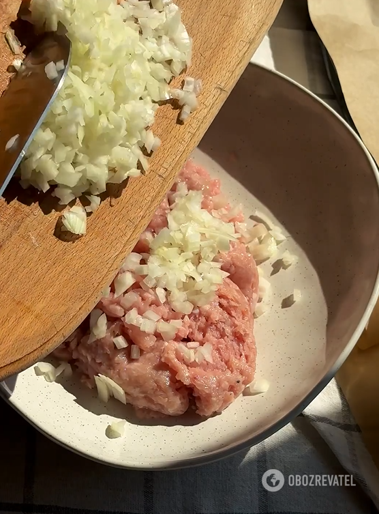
Which is nearer to the camera, would you say: the ground meat located at 202,327 or the surface at 230,179?
[a] the ground meat located at 202,327
[b] the surface at 230,179
[a]
Work out how far the surface at 177,82 is from the camera's viewpoint.
[a] 25.8 inches
[b] 9.5 inches
[c] 42.5 inches
[d] 15.7 inches
[d]
How far from the surface at 177,82 is the ground meat located at 202,327?
[a] 20.2 inches
[b] 5.4 inches
[c] 10.4 inches
[d] 39.2 inches
[b]
Estimate the camera's range to the surface at 305,32.
[a] 22.4 inches
[b] 14.0 inches
[c] 8.8 inches
[a]
How far does the camera sit from the surface at 65,243?
[a] 14.3 inches
[b] 8.0 inches
[a]
How far does the surface at 305,32 sit from the surface at 65,243?
[a] 12.1 inches
[b] 24.1 inches
[a]
